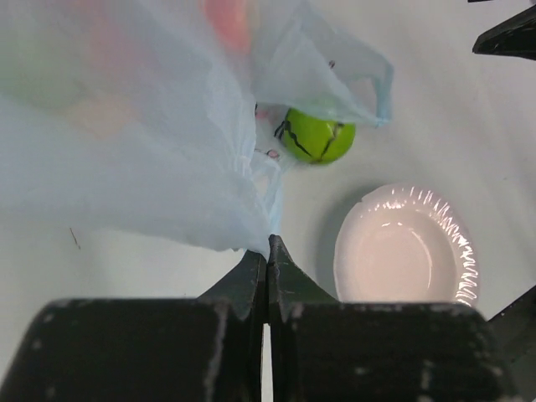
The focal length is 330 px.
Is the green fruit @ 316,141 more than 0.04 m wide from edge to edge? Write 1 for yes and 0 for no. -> 1
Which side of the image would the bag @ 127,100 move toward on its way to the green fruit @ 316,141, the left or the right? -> right
